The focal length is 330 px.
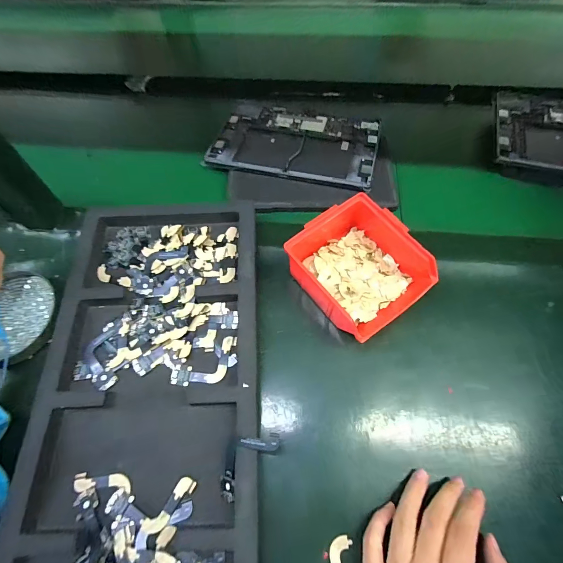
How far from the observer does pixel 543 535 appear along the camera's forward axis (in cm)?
29.4

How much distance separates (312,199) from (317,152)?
9.9 centimetres

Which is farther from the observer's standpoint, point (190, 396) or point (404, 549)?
point (190, 396)

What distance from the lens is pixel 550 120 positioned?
1.689 ft

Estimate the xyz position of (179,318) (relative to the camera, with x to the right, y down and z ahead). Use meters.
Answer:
(-0.118, 0.043, 0.376)

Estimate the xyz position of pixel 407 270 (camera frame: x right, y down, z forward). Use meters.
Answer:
(0.153, -0.014, 0.394)

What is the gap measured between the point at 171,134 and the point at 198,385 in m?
0.528

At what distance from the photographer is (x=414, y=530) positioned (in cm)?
27.3

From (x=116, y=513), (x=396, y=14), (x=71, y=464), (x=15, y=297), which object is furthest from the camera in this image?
(x=396, y=14)

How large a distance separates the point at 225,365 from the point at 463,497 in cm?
25.0

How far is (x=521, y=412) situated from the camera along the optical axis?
0.340 metres

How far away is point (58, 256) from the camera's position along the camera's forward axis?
43.5cm

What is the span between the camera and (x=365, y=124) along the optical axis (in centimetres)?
53.3

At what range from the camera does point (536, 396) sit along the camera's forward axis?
348 millimetres

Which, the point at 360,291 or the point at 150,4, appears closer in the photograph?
the point at 360,291

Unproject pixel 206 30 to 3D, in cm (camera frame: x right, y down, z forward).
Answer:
(-20.1, -67.7, 87.6)

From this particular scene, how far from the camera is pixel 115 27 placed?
885mm

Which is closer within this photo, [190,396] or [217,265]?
[190,396]

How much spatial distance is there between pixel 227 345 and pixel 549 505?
0.347 meters

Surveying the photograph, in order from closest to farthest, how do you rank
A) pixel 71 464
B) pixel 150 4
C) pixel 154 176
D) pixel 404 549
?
pixel 404 549, pixel 71 464, pixel 154 176, pixel 150 4

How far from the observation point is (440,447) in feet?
1.076

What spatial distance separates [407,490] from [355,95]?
1.975ft

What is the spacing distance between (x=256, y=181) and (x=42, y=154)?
0.306 meters
